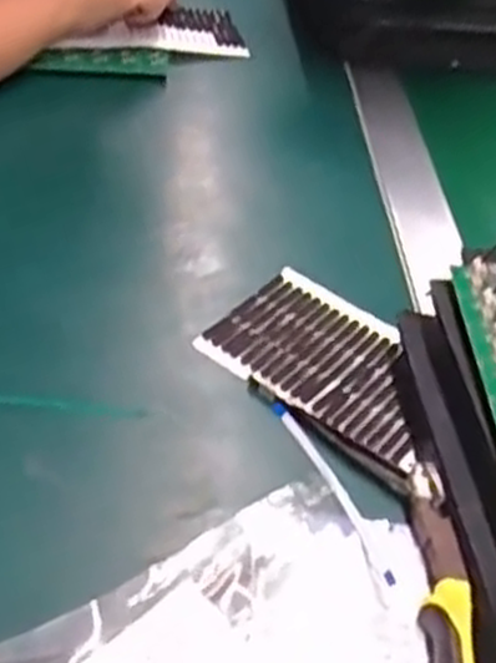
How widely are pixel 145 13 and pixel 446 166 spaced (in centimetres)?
29.5

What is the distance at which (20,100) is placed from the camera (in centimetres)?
64.4

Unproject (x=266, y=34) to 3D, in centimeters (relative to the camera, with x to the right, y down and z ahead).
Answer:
(1.5, -24.6, 75.5)

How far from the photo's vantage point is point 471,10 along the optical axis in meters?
0.695

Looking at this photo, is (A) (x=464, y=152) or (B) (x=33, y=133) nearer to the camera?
(B) (x=33, y=133)

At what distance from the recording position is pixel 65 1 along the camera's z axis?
25.77 inches

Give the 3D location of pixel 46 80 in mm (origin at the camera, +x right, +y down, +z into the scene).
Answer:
(-146, -181, 656)

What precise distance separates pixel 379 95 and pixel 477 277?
31.5 cm

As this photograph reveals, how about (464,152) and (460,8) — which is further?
(464,152)

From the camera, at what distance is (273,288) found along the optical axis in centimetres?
53.3

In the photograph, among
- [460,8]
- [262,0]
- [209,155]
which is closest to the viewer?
[209,155]

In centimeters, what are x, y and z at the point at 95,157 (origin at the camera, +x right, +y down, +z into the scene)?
(-10.6, -12.1, 63.6)

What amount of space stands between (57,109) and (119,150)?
58 millimetres

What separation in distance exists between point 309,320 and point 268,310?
0.91 inches

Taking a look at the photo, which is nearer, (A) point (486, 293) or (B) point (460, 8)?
(A) point (486, 293)

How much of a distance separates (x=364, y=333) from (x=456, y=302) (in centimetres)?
7.0

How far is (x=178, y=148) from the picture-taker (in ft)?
2.085

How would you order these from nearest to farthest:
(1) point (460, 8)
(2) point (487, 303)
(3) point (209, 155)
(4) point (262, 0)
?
(2) point (487, 303) → (3) point (209, 155) → (1) point (460, 8) → (4) point (262, 0)

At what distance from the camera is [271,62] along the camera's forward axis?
2.412ft

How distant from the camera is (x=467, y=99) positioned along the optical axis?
762 mm

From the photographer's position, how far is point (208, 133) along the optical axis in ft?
2.134

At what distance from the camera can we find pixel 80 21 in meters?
0.669

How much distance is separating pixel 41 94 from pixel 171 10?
13.3 cm
